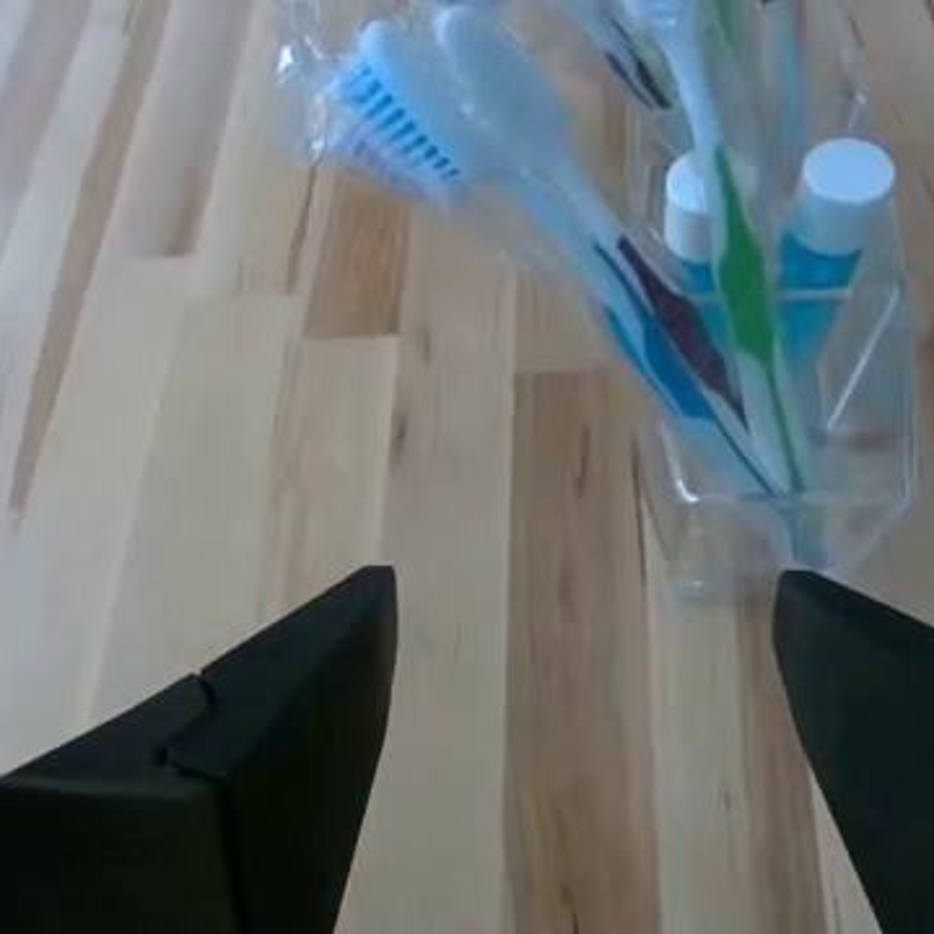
I need the approach-axis distance from the fingertips to the cup at pixel (777, 468). [centimeters] -> 11.3 cm
What is the lateral distance, with direction, from the gripper tips to the cup at pixel (777, 468) (centimeters)? -> right: 5.7 cm
